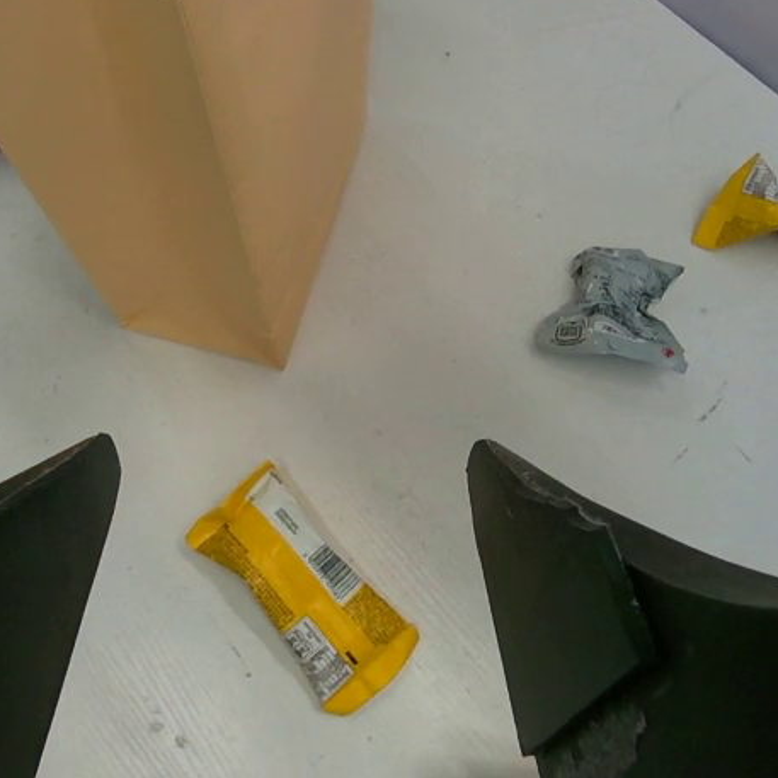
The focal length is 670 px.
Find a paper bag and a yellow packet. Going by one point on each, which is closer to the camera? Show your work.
Paper bag: at (177, 125), depth ~ 22.8 cm
Yellow packet: at (351, 642), depth ~ 35.1 cm
Compare the depths: 22.8 < 35.1
Closer to the camera: paper bag
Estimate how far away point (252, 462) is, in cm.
40.4
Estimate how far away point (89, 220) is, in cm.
30.9
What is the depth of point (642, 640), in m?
0.07
